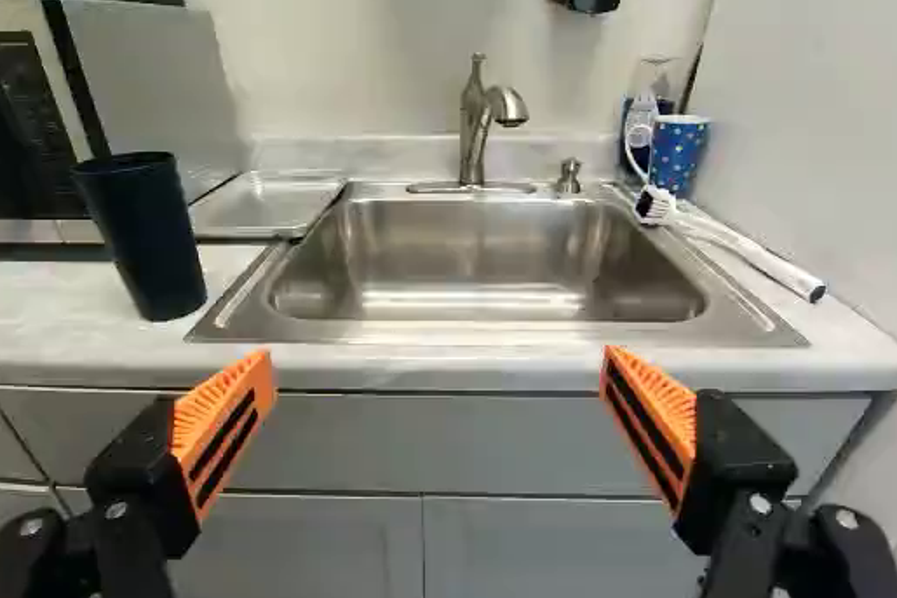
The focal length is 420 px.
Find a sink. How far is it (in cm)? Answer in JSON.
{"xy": [488, 257], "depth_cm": 84.0}
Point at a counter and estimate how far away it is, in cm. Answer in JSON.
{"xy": [18, 316], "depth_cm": 46.5}
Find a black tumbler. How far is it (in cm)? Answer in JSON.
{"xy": [145, 234], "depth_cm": 40.8}
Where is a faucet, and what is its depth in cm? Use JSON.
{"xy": [474, 126], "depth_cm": 76.8}
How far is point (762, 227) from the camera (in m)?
0.619
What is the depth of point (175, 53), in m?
0.645
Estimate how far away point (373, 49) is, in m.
0.825
